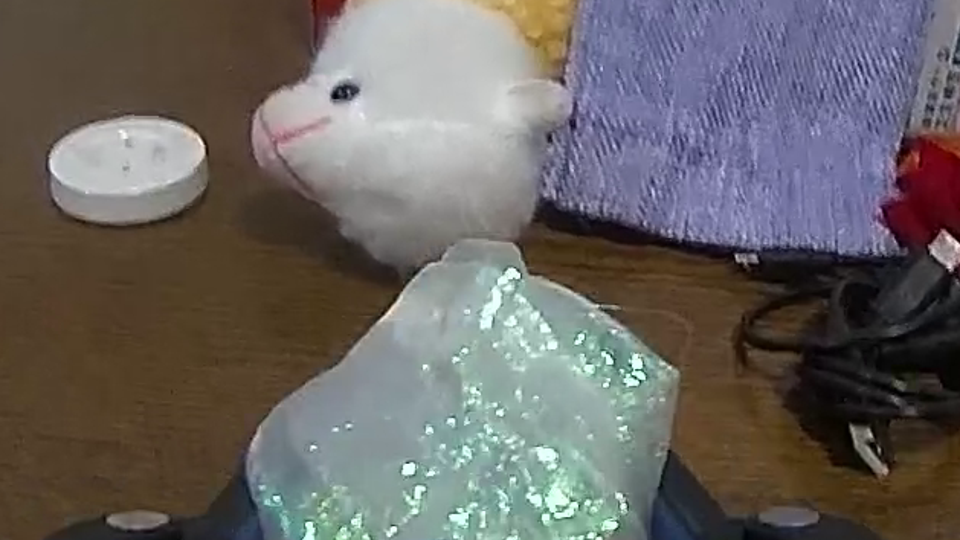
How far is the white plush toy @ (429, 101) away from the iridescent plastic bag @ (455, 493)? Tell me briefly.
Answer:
Approximately 0.130 meters.
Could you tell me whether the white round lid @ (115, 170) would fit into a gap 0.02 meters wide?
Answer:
No.
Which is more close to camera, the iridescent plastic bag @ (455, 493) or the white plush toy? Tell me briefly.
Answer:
The iridescent plastic bag, by the look of it.
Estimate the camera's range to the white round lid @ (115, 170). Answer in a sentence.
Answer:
That's 0.277 meters.
